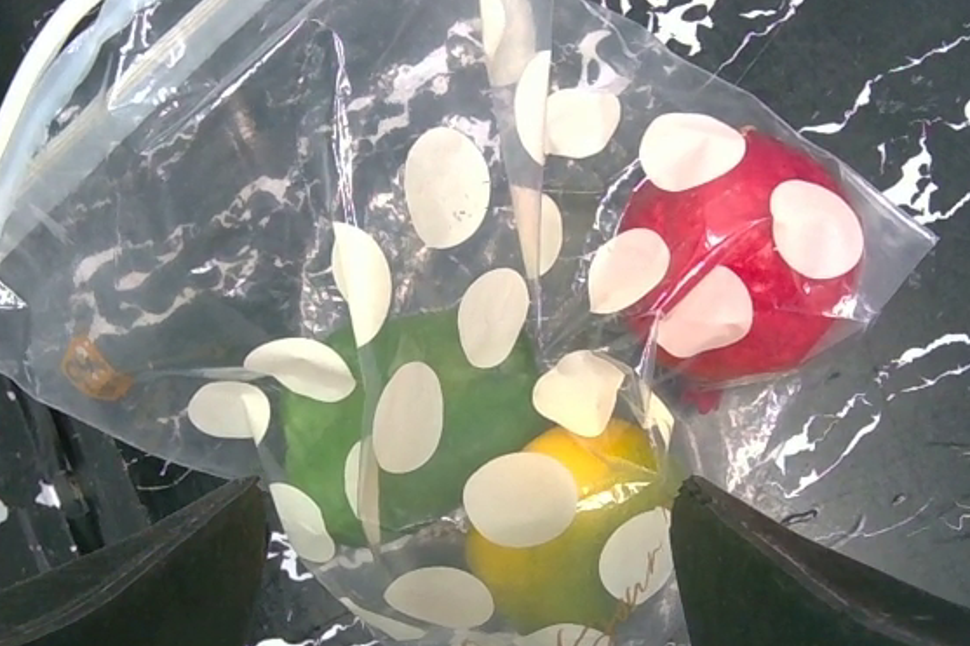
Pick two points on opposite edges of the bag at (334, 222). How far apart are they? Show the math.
True span ≈ 25.1 cm
Endpoints: (43, 28), (708, 472)
Apparent span = √((708 − 43)² + (472 − 28)²) = 800 px
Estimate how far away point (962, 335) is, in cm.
26.4
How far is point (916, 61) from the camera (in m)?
0.270
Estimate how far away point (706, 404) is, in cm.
27.5
